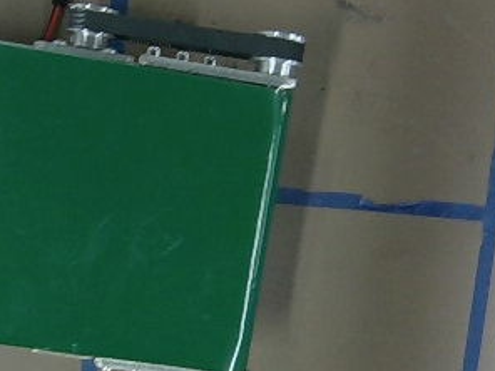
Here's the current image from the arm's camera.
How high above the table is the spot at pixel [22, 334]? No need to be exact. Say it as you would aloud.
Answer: Three inches
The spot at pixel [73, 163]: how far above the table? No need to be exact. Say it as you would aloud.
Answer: Three inches
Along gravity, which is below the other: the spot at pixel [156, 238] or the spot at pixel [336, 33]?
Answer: The spot at pixel [336, 33]
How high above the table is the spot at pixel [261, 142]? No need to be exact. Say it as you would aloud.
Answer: Three inches
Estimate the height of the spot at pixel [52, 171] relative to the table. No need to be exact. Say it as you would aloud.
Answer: Three inches
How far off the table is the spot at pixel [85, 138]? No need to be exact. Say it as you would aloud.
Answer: Three inches
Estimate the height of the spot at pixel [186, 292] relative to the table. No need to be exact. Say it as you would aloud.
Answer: Three inches
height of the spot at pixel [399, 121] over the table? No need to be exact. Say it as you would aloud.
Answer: Zero inches
